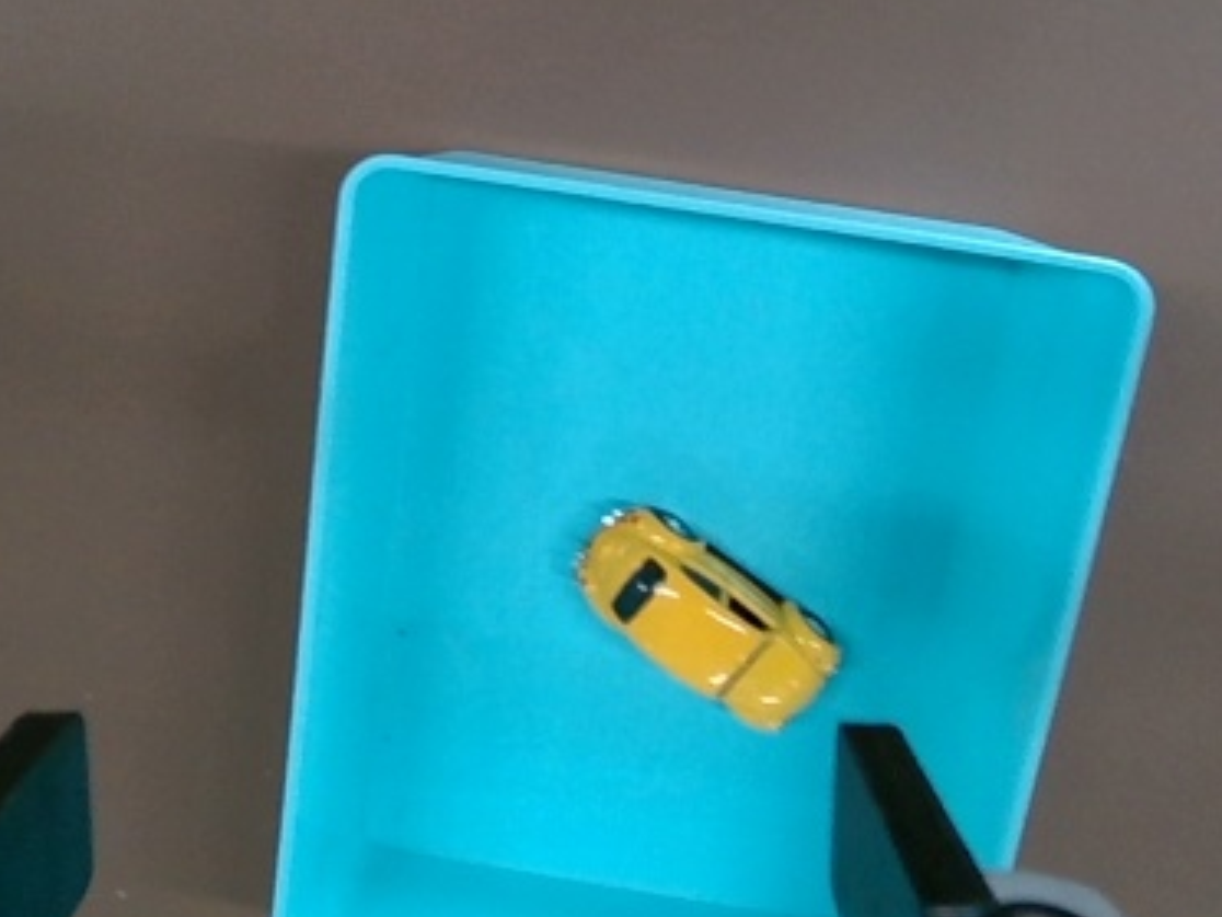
So how far away from us is the yellow beetle car in this picture? [inches]
Answer:
about 18.6 in
Can I get the width of the yellow beetle car? [inches]
Answer:
about 1.9 in
Sanity check: how long is the yellow beetle car really? [inches]
Answer:
about 4.0 in
